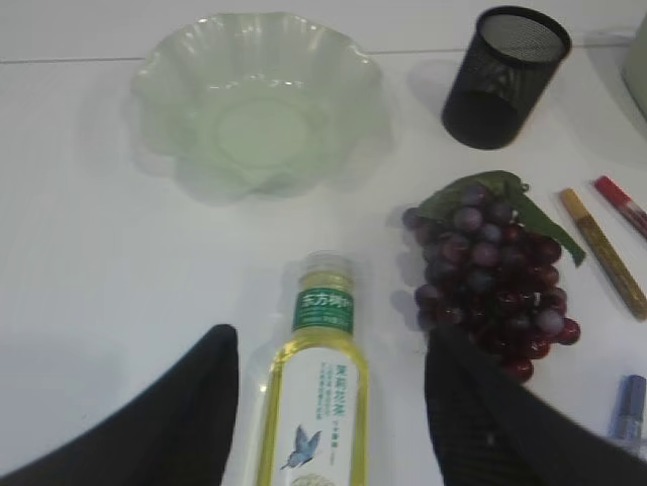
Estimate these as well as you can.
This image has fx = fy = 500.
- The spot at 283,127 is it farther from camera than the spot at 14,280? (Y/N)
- Y
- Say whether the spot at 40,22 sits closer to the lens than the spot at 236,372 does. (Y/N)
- N
